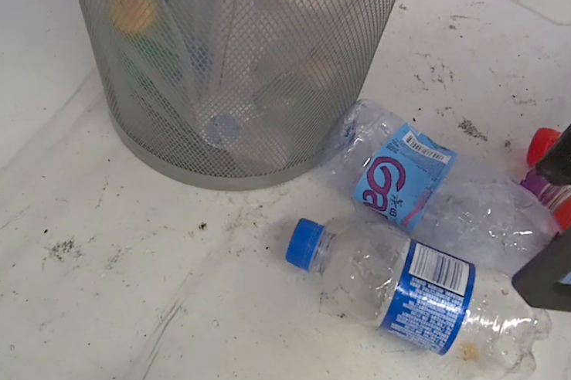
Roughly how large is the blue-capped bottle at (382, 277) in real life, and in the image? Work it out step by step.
Actual size ≈ 15.4 cm
Edges: (290, 241), (538, 339)
Size in pixels = √((538 - 290)² + (339 - 241)²) = 267 px
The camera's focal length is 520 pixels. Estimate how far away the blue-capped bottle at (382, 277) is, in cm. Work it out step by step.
Depth = focal length × actual size / size in pixels = 520 × 15.4 / 267 = 30.0 cm
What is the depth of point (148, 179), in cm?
40.9
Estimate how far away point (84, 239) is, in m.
0.38
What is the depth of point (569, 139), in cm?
25.9
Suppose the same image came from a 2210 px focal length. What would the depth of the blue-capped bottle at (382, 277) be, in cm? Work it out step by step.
Depth = focal length × actual size / size in pixels = 2210 × 15.4 / 267 = 127.5 cm
